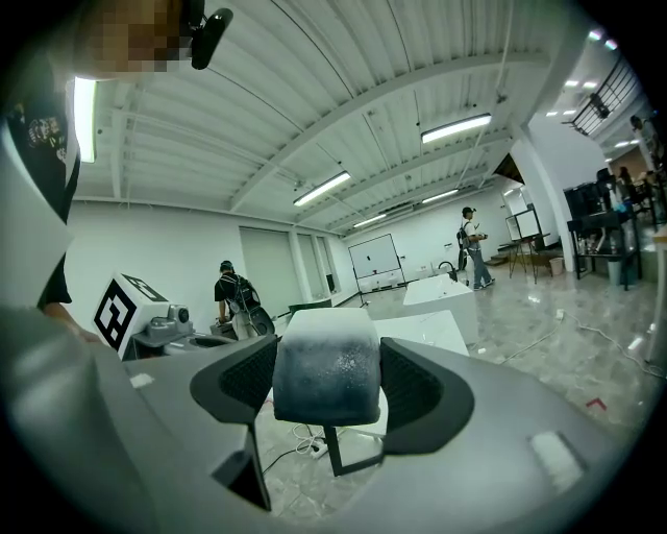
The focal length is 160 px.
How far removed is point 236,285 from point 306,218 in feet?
8.949

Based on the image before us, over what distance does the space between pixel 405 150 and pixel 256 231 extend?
3.612 metres

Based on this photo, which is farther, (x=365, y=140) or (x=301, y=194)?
(x=301, y=194)

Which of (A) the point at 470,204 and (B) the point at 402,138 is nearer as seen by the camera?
(B) the point at 402,138

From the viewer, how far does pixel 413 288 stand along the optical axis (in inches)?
93.54

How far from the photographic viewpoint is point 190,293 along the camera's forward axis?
1932 millimetres

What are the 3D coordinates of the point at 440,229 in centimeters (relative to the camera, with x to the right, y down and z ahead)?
(354.7, -103.4, 448.3)

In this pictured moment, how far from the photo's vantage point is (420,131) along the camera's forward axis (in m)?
1.926

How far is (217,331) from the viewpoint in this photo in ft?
6.038

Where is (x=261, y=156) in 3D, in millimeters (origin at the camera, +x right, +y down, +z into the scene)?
(-945, -1407, 1782)

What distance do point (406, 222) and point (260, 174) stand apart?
4.654m

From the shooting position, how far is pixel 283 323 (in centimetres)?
332.4

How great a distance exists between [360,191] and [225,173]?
2676 mm

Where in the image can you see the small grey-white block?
(325, 366)

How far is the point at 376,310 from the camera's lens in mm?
3730

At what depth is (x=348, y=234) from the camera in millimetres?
5315

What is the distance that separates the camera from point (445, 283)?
2.110m

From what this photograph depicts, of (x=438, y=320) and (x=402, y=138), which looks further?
(x=402, y=138)
